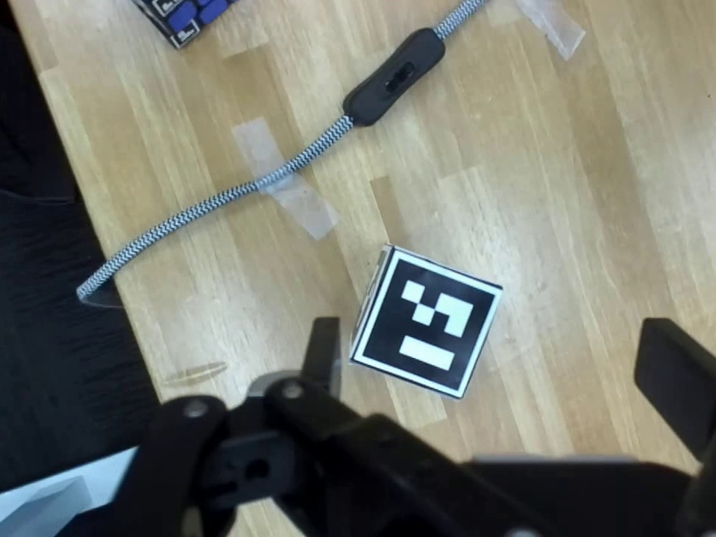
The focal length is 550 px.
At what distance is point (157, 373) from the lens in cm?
29.8

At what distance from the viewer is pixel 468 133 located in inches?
11.35

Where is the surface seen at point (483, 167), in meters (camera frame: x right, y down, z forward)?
(0.067, -0.054, 0.290)

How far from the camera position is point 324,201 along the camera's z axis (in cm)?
29.1

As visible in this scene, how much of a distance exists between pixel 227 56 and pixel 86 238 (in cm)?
86.2

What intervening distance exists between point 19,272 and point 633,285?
1.072 metres

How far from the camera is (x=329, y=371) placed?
127 mm

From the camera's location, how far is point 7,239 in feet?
3.403

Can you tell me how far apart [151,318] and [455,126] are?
190 millimetres

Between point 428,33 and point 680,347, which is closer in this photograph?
point 680,347

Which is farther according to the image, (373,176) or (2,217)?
(2,217)

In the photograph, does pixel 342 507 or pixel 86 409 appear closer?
pixel 342 507

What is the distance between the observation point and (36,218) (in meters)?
1.034

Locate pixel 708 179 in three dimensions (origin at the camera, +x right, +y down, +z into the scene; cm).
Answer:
(19.3, -4.9, 29.1)

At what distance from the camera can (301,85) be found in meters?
0.287

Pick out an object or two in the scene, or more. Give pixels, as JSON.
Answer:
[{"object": "cord", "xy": [214, 203]}]

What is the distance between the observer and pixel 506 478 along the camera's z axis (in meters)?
0.089

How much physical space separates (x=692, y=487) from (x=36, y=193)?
113.8cm
